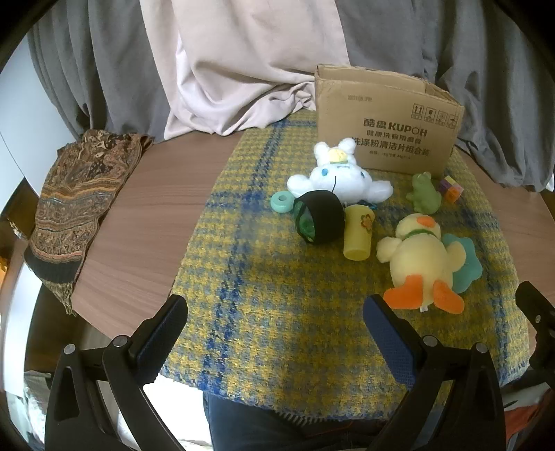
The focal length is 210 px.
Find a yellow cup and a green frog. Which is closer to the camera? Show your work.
Yellow cup: at (359, 232), depth ≈ 22.4 cm
Green frog: at (423, 193), depth ≈ 24.9 cm
Depths: 22.4 < 24.9
Closer: yellow cup
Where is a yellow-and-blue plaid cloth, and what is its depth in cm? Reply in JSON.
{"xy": [278, 278], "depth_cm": 23.9}
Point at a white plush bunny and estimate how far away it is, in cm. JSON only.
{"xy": [340, 177], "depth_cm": 25.0}
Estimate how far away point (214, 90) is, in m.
0.393
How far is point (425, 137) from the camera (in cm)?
24.1
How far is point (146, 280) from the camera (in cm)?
26.5
